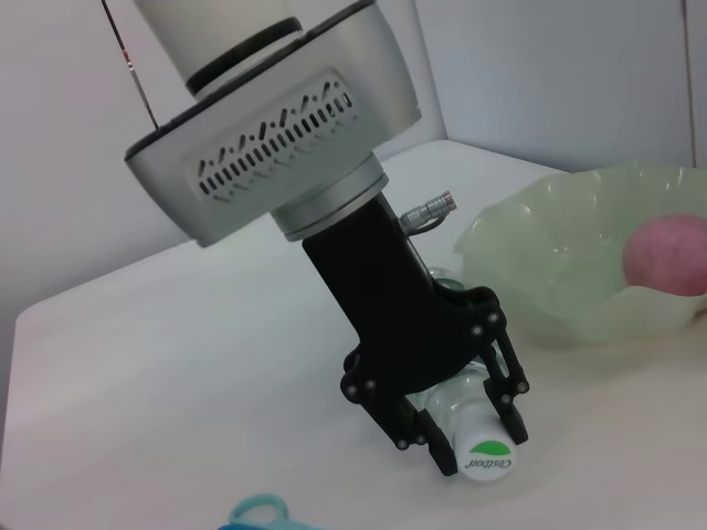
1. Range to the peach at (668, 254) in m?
~0.435 meters.
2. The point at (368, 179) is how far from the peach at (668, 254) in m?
~0.249 meters.
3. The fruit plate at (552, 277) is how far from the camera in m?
~0.533 meters.
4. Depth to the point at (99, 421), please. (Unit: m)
~0.537 meters.
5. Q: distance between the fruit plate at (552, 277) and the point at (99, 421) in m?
~0.378 meters.
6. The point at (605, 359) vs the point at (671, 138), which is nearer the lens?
The point at (605, 359).
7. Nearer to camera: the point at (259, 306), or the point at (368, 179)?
The point at (368, 179).
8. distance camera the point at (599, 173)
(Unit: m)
~0.556 meters.
